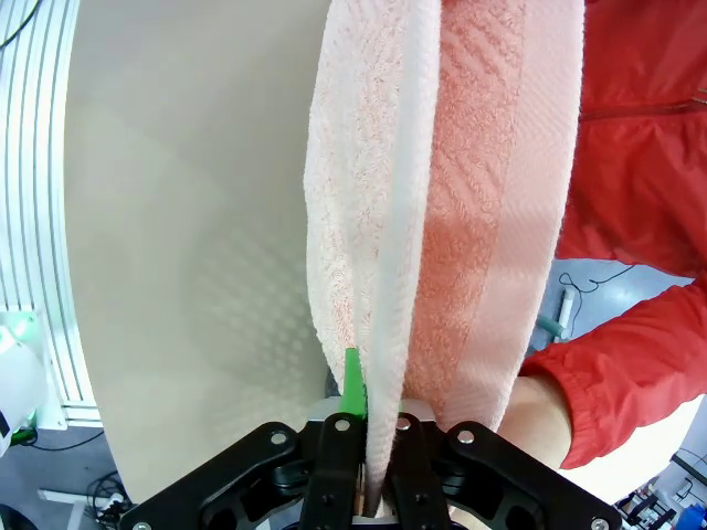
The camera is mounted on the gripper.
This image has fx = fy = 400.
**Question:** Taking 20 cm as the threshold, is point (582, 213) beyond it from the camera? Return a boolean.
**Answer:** True

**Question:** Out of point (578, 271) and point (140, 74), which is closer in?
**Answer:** Point (140, 74).

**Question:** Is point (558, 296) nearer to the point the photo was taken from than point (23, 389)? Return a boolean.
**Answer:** False

